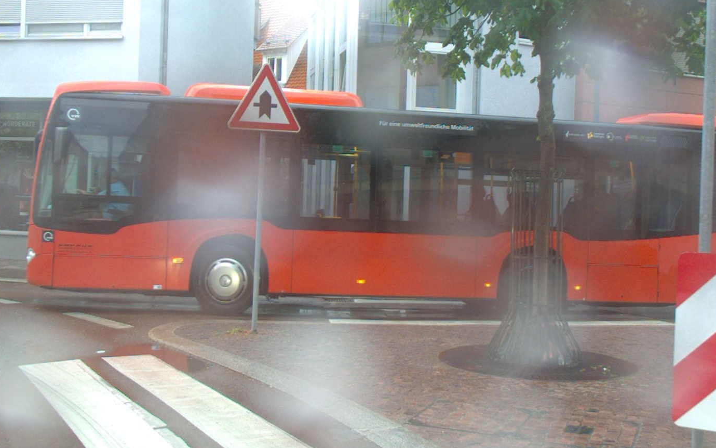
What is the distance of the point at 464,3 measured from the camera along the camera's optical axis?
8751 millimetres

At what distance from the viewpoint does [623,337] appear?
3850 mm

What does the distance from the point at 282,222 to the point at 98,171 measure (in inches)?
101

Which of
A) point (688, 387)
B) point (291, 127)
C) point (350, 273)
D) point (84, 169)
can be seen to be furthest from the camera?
point (350, 273)

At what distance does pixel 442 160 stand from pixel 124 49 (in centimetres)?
704

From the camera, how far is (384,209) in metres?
11.9

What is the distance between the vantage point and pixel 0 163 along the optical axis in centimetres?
2265

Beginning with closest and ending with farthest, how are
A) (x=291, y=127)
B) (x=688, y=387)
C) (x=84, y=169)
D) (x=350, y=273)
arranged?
(x=688, y=387) → (x=291, y=127) → (x=84, y=169) → (x=350, y=273)

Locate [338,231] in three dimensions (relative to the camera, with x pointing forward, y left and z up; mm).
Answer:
(11704, 273, -99)

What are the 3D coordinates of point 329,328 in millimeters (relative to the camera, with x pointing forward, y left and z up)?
(10028, 337, -1190)

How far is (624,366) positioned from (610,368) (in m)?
0.06

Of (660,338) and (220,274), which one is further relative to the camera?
(220,274)

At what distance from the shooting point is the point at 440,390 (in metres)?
6.91

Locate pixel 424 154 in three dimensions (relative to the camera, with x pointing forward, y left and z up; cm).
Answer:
(1284, -102, 101)

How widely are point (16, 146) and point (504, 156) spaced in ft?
46.0

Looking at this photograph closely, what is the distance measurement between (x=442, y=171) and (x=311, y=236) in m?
3.72

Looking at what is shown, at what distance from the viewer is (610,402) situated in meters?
3.85

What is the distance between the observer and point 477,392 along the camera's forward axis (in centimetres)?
681

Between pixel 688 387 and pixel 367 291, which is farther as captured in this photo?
pixel 367 291

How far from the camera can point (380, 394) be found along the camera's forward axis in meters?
6.67

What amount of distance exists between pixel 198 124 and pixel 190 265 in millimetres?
1813

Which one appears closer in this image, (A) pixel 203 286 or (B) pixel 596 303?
(B) pixel 596 303

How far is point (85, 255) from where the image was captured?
431 inches
